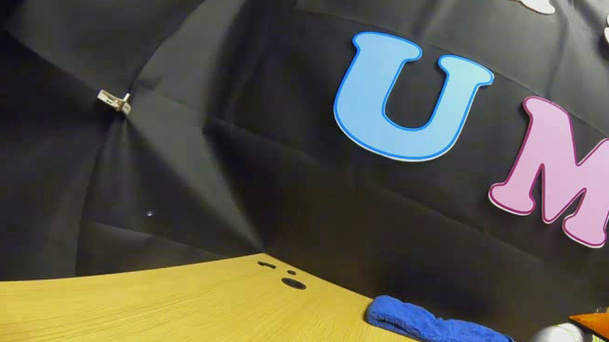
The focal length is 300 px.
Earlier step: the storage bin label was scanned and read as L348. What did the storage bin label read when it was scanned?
L348
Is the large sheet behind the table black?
Yes, the large sheet behind the table is black.
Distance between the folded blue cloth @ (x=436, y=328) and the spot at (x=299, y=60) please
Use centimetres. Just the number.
76.0
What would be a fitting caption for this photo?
A tilted view of a wooden tabletop in front of a black backdrop decorated with colorful letters.
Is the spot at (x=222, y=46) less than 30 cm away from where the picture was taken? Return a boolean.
False
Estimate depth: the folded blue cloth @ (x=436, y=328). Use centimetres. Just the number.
46.5
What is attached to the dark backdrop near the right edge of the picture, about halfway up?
A pink letter M
